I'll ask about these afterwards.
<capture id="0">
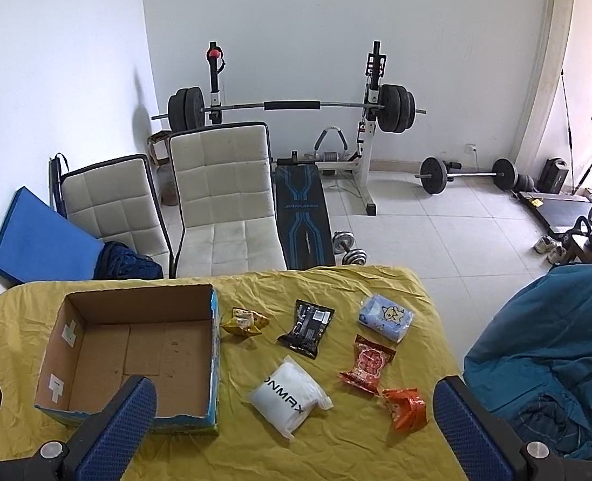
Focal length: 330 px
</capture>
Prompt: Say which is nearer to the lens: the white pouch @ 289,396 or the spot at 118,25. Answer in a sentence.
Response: In the depth comparison of the white pouch @ 289,396 and the spot at 118,25, the closer one is the white pouch @ 289,396.

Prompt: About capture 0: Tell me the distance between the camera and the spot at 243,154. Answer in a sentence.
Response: The range from the camera to the spot at 243,154 is 1.28 metres.

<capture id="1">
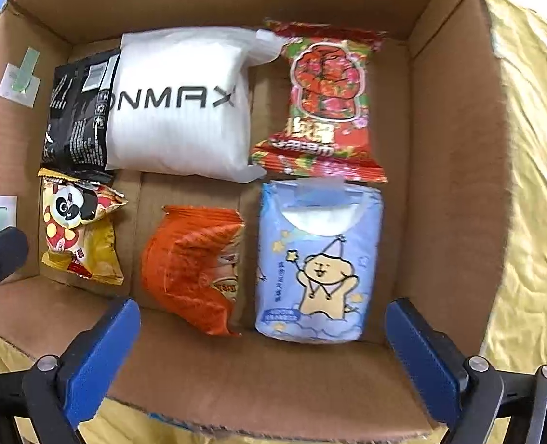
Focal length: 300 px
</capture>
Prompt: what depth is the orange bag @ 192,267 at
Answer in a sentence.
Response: The camera's distance to the orange bag @ 192,267 comes out to 0.16 metres.

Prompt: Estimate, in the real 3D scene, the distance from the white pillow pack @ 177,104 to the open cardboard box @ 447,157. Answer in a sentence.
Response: The distance from the white pillow pack @ 177,104 to the open cardboard box @ 447,157 is 0.16 metres.

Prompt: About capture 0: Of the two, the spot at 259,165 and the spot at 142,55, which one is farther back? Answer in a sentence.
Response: From the camera's viewpoint, the farther of the spot at 259,165 and the spot at 142,55 is the spot at 142,55.

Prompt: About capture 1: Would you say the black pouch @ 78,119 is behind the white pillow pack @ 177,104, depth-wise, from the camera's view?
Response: yes

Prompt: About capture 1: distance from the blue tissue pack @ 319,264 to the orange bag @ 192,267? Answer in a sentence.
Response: The straight-line distance between the blue tissue pack @ 319,264 and the orange bag @ 192,267 is 0.07 metres.

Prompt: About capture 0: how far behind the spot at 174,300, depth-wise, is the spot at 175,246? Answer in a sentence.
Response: The front-to-back separation from the spot at 174,300 back to the spot at 175,246 is 0.75 metres.

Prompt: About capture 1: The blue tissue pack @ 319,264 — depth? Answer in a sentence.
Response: Judging by eye, the blue tissue pack @ 319,264 is 0.17 metres from the camera.

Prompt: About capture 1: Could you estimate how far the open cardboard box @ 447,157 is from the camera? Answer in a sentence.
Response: Seen from the camera, the open cardboard box @ 447,157 lies at a depth of 0.14 metres.

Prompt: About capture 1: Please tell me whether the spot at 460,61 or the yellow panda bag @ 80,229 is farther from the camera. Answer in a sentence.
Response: When the spot at 460,61 and the yellow panda bag @ 80,229 are compared by camera distance, the farther is the yellow panda bag @ 80,229.

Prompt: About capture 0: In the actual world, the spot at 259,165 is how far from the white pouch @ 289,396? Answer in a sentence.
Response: As the crow flies, the spot at 259,165 to the white pouch @ 289,396 is 1.00 metres.

